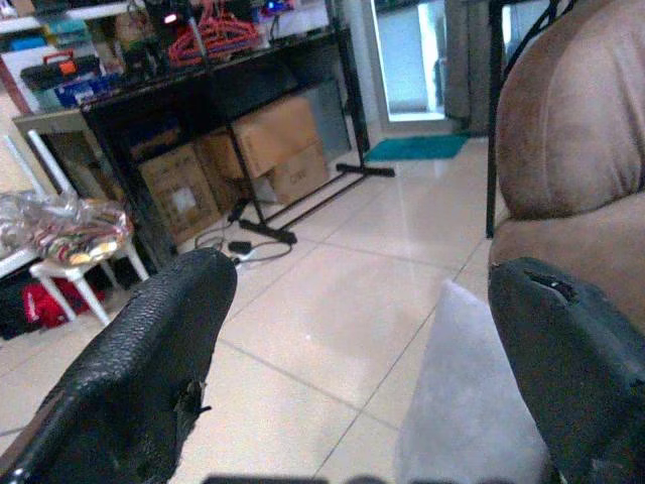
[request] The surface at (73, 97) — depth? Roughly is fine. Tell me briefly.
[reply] Approximately 150 cm.
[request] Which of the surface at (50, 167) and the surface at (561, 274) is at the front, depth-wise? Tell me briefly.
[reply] The surface at (561, 274), I think.
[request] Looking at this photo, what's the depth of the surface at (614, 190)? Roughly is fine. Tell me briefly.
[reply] Estimated at 72 cm.
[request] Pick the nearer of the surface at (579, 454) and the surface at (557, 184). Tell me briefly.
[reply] Looks like the surface at (579, 454).
